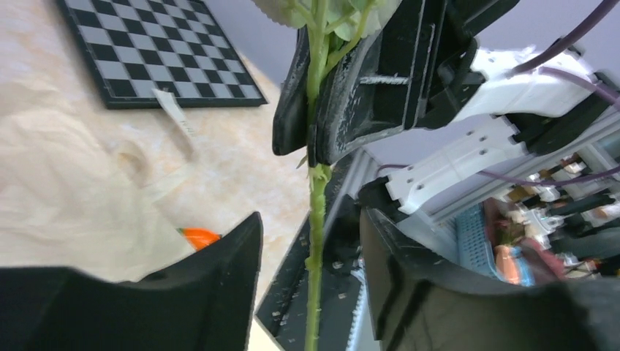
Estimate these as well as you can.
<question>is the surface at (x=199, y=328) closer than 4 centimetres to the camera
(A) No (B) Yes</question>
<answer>(A) No</answer>
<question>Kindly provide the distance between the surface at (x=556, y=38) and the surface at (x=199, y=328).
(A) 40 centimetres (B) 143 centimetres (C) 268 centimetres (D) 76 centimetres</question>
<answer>(D) 76 centimetres</answer>
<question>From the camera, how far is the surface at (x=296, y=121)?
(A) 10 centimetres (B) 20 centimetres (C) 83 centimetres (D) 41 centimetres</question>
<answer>(A) 10 centimetres</answer>
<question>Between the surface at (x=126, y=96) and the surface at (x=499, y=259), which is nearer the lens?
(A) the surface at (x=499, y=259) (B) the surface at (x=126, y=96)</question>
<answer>(B) the surface at (x=126, y=96)</answer>
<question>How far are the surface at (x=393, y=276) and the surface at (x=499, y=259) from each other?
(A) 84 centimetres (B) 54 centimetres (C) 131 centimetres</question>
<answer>(A) 84 centimetres</answer>
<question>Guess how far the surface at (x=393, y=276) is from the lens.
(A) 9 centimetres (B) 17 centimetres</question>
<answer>(A) 9 centimetres</answer>
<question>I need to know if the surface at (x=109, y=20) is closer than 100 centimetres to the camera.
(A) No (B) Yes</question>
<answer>(B) Yes</answer>
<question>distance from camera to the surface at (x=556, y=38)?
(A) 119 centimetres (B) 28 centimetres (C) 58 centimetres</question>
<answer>(C) 58 centimetres</answer>
